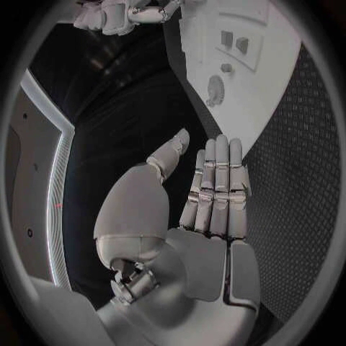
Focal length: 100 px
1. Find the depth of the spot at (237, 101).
15.5 cm.
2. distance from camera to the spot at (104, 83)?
93.2 cm.
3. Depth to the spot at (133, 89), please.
115.9 cm.
